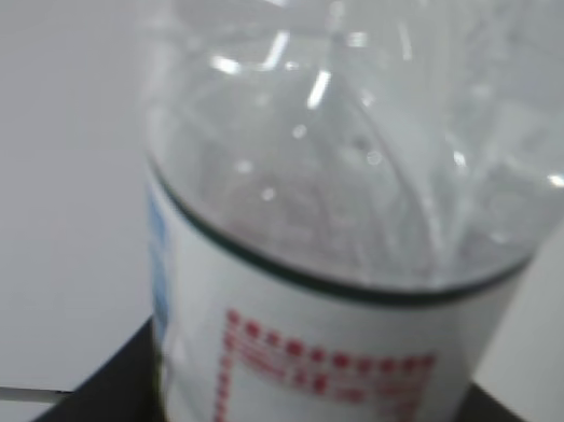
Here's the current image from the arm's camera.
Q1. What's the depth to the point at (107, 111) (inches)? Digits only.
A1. 12.6

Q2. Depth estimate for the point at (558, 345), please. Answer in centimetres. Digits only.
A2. 27.9

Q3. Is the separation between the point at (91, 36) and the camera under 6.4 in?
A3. No.

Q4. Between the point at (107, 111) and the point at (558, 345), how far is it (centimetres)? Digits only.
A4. 28.2

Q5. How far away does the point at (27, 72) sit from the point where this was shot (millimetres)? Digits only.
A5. 316

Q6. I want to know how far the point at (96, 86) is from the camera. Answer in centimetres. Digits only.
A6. 32.1

